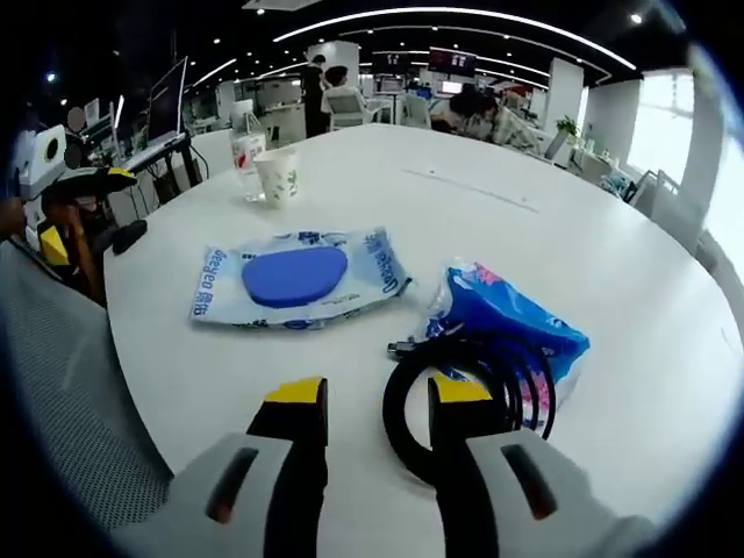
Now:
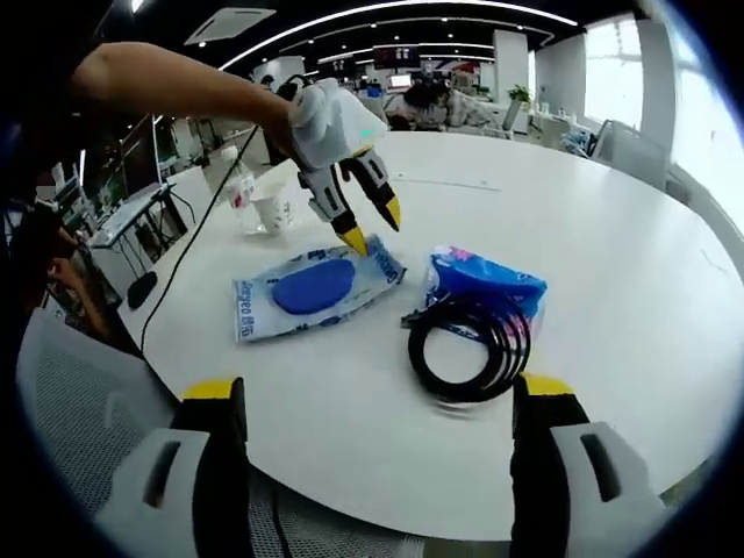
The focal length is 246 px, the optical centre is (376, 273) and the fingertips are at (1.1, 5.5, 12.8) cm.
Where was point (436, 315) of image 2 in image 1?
[436, 352]
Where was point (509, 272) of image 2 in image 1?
[541, 313]
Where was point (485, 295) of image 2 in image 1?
[506, 338]
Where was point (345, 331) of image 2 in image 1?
[315, 342]
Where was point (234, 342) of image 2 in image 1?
[187, 320]
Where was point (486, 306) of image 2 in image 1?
[504, 353]
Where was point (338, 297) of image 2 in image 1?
[316, 295]
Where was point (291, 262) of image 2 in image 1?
[276, 239]
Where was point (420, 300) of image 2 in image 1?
[420, 325]
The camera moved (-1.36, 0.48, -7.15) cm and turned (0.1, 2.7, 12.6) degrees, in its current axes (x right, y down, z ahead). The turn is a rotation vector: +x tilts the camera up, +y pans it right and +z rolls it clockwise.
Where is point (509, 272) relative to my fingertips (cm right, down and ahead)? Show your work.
Same point in image 1: (541, 313)
Lens distortion: too large to triangulate
Depth by eye ≈ 25.6 cm
Right of the camera ≈ 15.4 cm
Down from the camera ≈ -0.1 cm
Offset = (right, down, depth) - fingertips = (15.4, -0.1, 25.6) - (1.1, 5.5, 12.8) = (14.3, -5.6, 12.8) cm
Would closing now pinch that exact spot? no
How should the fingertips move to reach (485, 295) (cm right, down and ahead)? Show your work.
Same point in image 1: (506, 338)
Lens distortion: too large to triangulate
Depth by eye ≈ 23.7 cm
Right of the camera ≈ 11.3 cm
Down from the camera ≈ 2.3 cm
Offset = (right, down, depth) - fingertips = (11.3, 2.3, 23.7) - (1.1, 5.5, 12.8) = (10.2, -3.2, 10.9) cm
Would closing now pinch that exact spot? no
